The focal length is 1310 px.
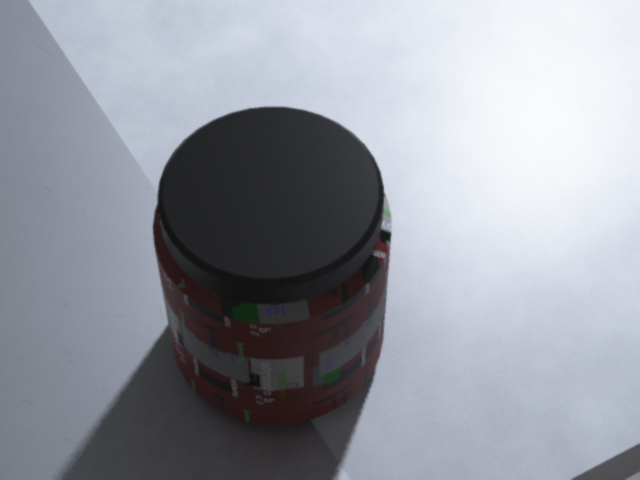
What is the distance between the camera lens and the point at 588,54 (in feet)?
2.093

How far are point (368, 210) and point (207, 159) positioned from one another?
6.1 cm

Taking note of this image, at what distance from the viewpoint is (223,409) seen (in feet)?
1.691

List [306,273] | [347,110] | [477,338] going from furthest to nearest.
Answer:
[347,110]
[477,338]
[306,273]

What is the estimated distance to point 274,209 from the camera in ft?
1.499

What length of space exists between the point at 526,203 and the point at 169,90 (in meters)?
0.177

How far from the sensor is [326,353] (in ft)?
1.573

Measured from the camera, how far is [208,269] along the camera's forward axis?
0.444m

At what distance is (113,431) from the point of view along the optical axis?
1.706ft

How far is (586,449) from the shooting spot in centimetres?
51.6

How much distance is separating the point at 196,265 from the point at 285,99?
193 mm

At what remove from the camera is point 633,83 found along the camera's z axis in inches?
24.69

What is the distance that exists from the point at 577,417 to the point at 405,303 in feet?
0.281

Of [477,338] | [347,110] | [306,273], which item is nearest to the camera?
[306,273]

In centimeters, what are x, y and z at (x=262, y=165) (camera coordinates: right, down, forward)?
(-2.1, -2.7, 46.8)

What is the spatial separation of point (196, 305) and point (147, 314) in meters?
0.097

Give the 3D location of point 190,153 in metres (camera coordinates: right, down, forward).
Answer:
(-0.046, -0.031, 0.471)

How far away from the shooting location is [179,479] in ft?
1.667

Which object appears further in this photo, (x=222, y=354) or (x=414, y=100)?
(x=414, y=100)

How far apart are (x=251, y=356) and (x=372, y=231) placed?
65 millimetres

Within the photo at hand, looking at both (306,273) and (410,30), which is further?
(410,30)

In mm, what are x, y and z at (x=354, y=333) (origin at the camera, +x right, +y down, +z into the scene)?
(13, 34, 482)

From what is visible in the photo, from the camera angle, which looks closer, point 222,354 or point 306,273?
point 306,273
